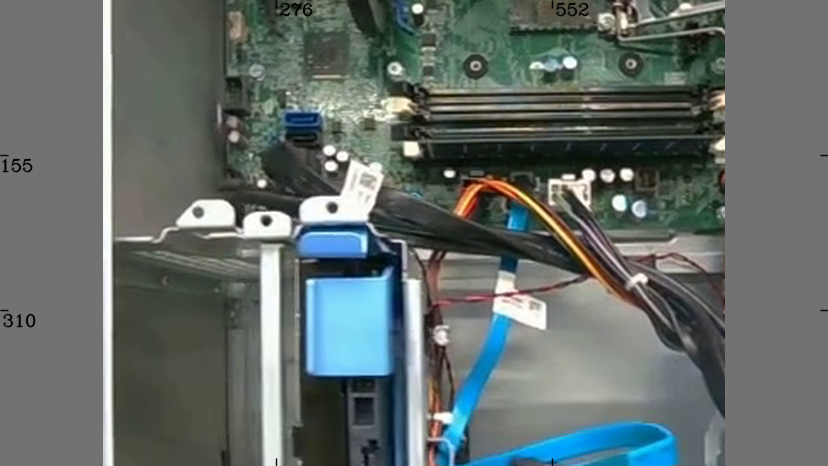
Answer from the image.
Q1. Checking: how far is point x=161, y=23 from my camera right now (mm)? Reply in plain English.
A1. It's 264 millimetres away.

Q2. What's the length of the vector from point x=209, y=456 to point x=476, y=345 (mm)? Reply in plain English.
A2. Somewhere around 132 millimetres.

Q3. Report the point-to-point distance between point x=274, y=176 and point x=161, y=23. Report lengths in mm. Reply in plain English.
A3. 76 millimetres

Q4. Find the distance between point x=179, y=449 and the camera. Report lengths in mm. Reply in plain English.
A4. It's 262 millimetres away.

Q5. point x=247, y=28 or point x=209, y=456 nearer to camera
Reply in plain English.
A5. Closer: point x=209, y=456

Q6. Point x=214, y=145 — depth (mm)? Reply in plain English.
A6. Depth: 319 millimetres.

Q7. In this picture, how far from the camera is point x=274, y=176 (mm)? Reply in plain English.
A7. Its depth is about 312 millimetres.

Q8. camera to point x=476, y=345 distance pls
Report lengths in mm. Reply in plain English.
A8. It's 327 millimetres away.

